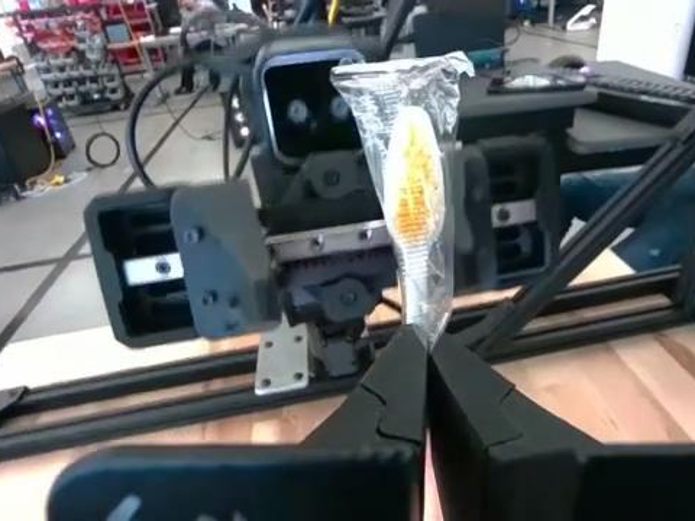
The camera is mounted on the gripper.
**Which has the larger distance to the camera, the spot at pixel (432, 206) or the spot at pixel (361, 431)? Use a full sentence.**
Given the spot at pixel (432, 206) and the spot at pixel (361, 431), the farther one from the lens is the spot at pixel (432, 206).

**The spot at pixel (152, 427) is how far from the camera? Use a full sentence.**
The estimated depth of the spot at pixel (152, 427) from the camera is 48.5cm.

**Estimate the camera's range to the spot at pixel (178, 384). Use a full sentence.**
From the viewpoint of this photo, the spot at pixel (178, 384) is 53.4cm away.

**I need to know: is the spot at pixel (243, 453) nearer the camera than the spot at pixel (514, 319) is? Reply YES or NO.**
YES

